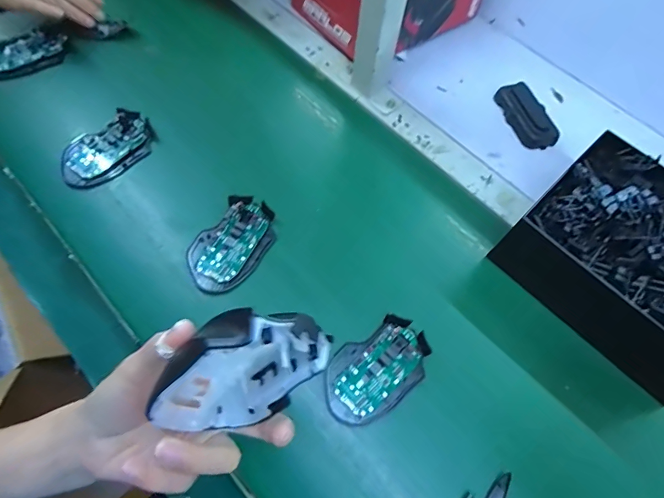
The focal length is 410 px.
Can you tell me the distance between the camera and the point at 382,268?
887 millimetres

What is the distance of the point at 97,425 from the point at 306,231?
0.59 meters

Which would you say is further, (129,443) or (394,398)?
(394,398)

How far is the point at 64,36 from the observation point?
583mm

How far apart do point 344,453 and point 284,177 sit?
0.51 m

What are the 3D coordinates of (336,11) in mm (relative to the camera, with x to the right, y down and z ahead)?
(7, -333, 580)

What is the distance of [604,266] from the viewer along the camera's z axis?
40.1cm

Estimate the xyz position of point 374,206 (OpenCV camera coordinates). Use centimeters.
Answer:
(8.4, -8.4, 81.4)

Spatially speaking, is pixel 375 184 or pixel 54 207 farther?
pixel 375 184

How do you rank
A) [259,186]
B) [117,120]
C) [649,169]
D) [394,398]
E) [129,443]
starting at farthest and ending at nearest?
1. [259,186]
2. [117,120]
3. [649,169]
4. [394,398]
5. [129,443]

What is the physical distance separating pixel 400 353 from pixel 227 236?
0.23m

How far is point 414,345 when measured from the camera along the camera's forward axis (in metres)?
0.42

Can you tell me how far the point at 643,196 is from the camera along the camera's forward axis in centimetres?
41.8

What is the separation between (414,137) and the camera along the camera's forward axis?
55.6cm

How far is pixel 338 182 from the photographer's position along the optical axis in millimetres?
769

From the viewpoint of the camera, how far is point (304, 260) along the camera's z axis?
848 mm

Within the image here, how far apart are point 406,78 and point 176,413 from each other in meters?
0.54

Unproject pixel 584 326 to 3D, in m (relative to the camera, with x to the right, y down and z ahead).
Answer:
(0.281, 0.086, 0.459)

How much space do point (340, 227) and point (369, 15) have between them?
1.376ft

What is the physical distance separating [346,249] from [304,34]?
40.6cm

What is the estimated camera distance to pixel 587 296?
0.45 meters

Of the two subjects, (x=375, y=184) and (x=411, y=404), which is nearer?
(x=411, y=404)

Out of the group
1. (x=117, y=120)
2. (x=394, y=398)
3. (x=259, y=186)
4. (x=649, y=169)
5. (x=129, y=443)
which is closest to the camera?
(x=129, y=443)
